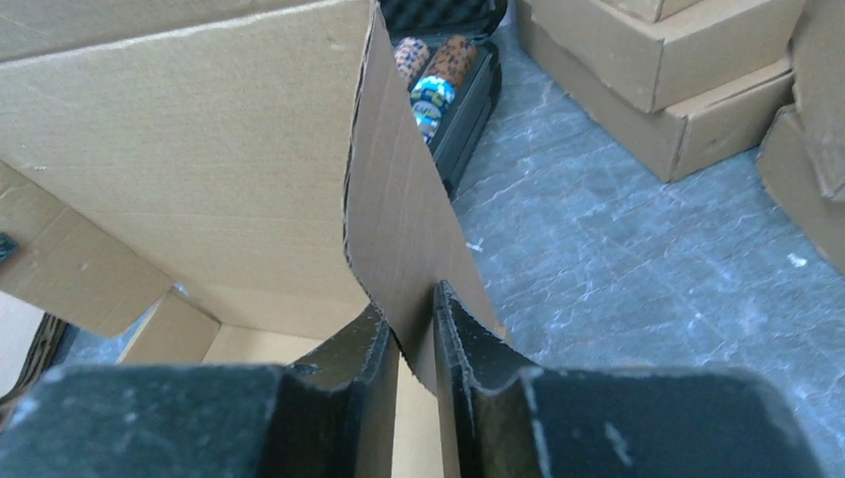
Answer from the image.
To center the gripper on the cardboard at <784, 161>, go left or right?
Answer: right
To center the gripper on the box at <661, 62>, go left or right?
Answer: right
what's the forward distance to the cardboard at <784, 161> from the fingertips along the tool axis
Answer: 13.3 cm
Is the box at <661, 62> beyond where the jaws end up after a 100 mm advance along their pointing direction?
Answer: yes
